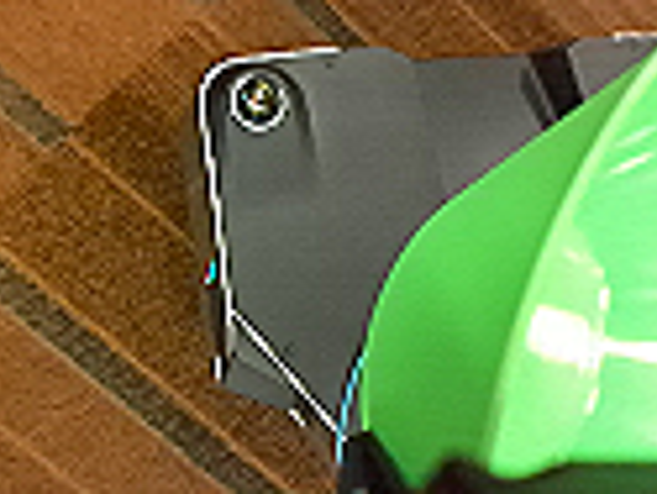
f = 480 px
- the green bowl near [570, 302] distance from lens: 17.4 centimetres
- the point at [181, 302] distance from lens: 68.7 centimetres
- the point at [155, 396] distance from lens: 66.8 centimetres
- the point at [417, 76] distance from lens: 52.2 centimetres
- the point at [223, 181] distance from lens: 42.8 centimetres
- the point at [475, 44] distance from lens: 87.0 centimetres
